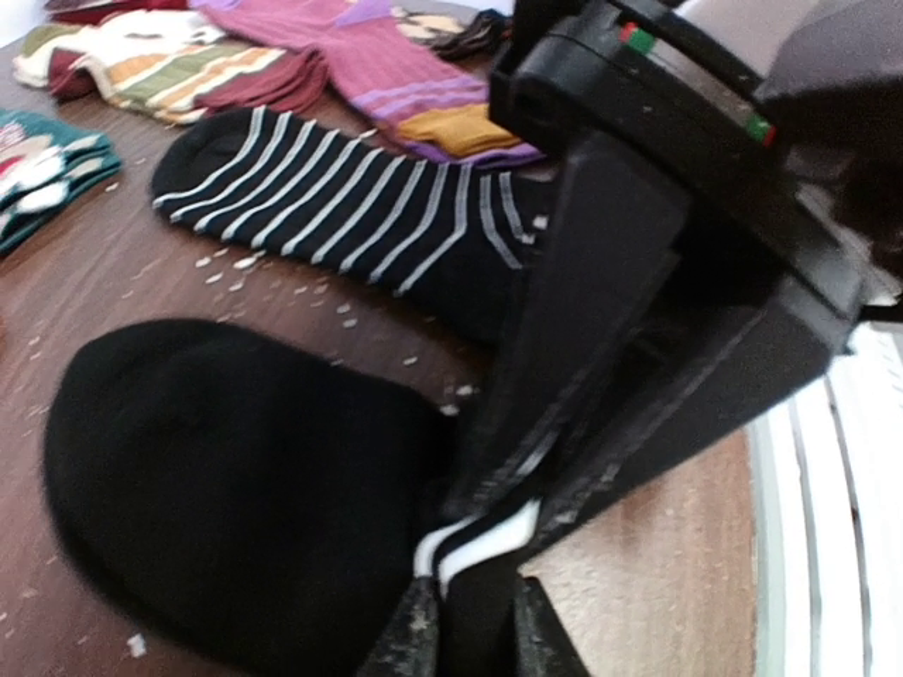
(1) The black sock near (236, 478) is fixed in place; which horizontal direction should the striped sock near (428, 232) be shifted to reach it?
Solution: Left.
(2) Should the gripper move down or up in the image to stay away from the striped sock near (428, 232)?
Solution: Down.
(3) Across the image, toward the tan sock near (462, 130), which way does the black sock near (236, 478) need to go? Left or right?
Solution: Right.
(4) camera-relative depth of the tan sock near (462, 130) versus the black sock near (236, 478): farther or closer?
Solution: Farther.
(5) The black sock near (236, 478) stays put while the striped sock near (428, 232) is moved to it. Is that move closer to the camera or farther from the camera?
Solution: Closer.
